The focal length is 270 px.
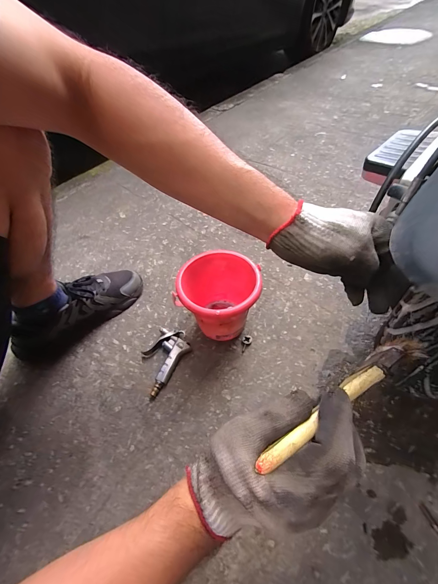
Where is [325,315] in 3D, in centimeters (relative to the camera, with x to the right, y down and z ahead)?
(22.5, 5.0, 57.4)

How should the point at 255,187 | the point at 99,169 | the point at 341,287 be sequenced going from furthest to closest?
1. the point at 99,169
2. the point at 341,287
3. the point at 255,187

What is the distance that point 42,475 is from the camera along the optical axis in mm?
432

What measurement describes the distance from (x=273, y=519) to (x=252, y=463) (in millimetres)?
35

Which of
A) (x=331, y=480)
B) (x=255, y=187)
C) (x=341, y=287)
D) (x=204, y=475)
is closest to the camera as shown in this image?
(x=331, y=480)

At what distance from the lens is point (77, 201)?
95.8cm

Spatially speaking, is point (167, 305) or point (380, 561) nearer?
point (380, 561)

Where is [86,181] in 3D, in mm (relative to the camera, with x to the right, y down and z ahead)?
(-509, -425, 1044)

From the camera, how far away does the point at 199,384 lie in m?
0.497

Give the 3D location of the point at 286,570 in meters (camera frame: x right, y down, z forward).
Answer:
(0.085, 0.351, 0.343)

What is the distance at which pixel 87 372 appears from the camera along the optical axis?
0.534 meters

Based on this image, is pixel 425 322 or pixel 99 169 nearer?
pixel 425 322

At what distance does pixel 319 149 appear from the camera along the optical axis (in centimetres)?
107.0

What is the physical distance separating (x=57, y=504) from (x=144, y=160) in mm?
497

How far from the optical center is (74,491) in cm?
41.4

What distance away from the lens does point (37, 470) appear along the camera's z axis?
1.435ft

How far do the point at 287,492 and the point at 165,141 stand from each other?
296 millimetres

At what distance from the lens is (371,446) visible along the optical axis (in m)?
0.419

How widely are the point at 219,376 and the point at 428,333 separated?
352 millimetres

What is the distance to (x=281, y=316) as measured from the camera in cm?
58.0

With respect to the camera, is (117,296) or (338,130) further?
(338,130)

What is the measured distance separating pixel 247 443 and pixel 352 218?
0.213m

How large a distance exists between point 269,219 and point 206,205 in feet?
0.234
